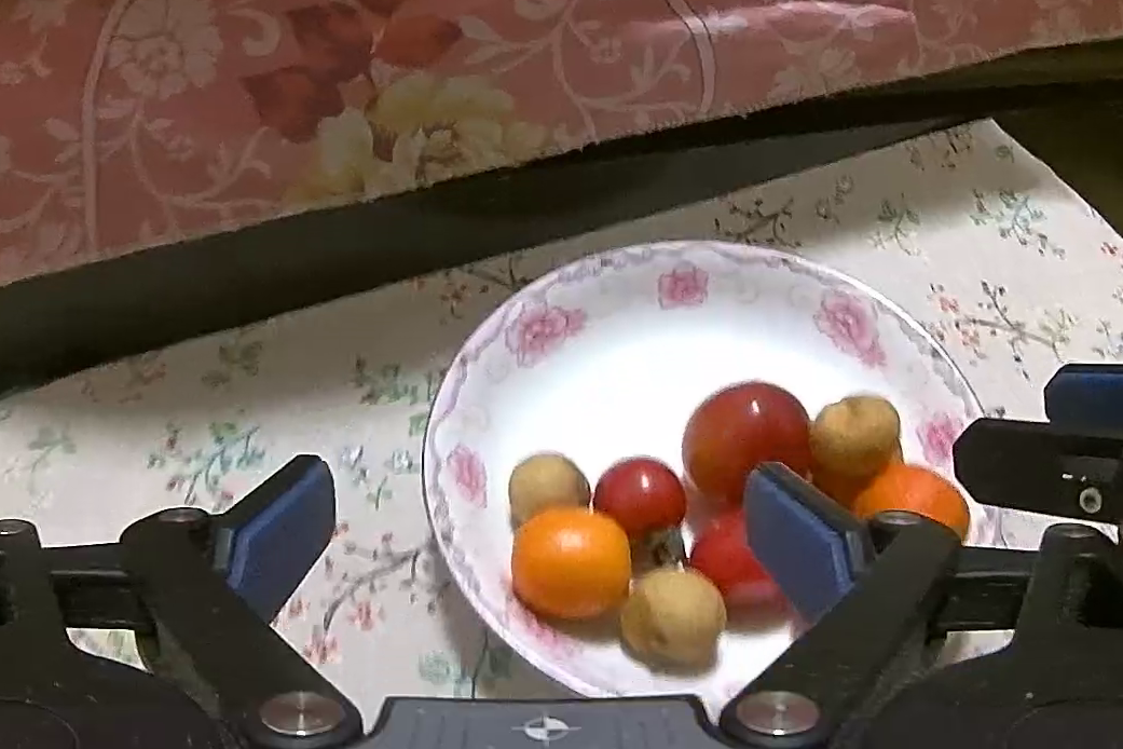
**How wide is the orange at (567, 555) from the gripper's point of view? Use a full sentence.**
Side to side, the width of the orange at (567, 555) is about 33 millimeters.

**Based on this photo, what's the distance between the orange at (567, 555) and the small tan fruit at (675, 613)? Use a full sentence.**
The distance of the orange at (567, 555) from the small tan fruit at (675, 613) is about 33 millimeters.

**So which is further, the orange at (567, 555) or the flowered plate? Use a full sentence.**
As for the orange at (567, 555) and the flowered plate, the farther away is the flowered plate.

